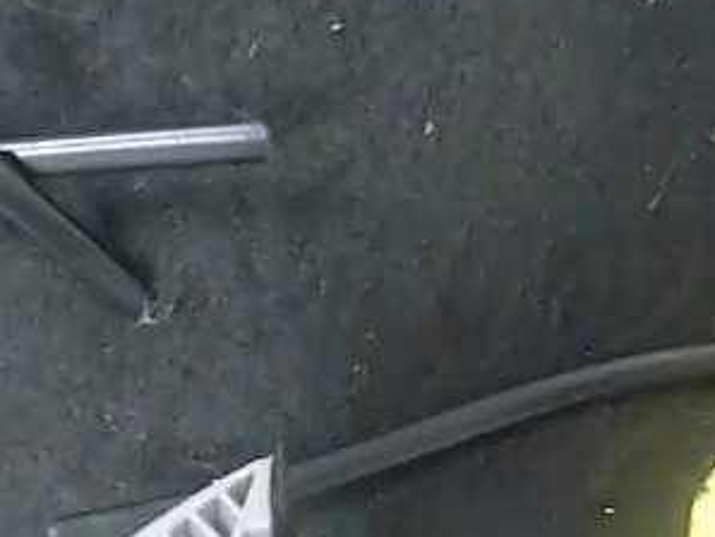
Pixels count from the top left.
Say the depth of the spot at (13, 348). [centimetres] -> 14.6 centimetres from the camera.
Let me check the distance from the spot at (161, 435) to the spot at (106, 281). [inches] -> Around 0.9 inches.
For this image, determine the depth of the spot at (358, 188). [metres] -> Its depth is about 0.147 metres.
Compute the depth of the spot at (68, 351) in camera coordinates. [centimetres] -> Maybe 14.6 centimetres.
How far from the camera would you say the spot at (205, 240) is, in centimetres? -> Estimated at 14.7 centimetres.
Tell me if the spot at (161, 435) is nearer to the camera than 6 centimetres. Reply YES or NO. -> NO.
